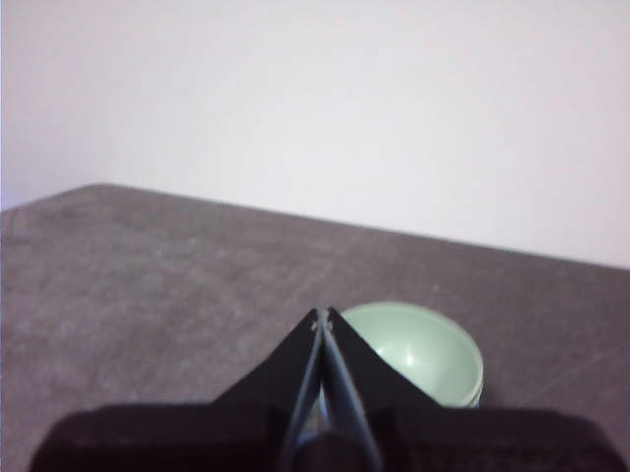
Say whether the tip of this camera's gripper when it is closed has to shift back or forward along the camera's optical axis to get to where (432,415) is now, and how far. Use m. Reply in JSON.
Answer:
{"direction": "back", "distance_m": 0.077}

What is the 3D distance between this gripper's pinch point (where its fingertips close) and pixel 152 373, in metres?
0.387

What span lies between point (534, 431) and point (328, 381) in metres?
0.064

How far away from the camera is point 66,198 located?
0.943 meters

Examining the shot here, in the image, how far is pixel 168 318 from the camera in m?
0.550

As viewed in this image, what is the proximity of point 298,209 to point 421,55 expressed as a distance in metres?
0.355

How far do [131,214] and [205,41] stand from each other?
1.161 ft

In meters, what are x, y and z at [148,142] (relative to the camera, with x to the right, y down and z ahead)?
(-0.362, -0.192, 0.923)

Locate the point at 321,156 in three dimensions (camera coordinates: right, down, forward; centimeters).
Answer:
(-0.3, -14.2, 80.4)

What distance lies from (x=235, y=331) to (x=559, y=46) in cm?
57.4

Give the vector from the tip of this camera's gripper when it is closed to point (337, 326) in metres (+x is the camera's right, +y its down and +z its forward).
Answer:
(0.004, -0.002, -0.017)

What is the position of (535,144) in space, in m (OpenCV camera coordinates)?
(0.320, -0.136, 0.670)

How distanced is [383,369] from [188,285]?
1.863 feet

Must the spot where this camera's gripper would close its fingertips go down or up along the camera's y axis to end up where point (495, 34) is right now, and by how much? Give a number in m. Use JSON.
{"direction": "up", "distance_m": 0.309}

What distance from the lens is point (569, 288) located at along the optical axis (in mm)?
637

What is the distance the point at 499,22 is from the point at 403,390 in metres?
0.671

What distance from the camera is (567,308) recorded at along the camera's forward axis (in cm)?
59.1

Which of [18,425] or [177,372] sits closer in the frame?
[18,425]

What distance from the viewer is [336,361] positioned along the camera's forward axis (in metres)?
0.099

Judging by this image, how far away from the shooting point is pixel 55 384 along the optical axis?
43.9cm

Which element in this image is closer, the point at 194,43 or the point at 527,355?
the point at 527,355

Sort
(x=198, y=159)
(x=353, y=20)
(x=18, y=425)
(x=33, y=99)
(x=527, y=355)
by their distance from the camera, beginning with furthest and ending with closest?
(x=33, y=99), (x=198, y=159), (x=353, y=20), (x=527, y=355), (x=18, y=425)

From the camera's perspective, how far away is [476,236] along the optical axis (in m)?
0.762

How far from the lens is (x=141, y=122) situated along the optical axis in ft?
2.981

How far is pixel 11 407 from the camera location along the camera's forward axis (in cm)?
40.9

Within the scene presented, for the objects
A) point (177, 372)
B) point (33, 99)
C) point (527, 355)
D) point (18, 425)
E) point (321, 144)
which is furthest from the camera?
point (33, 99)
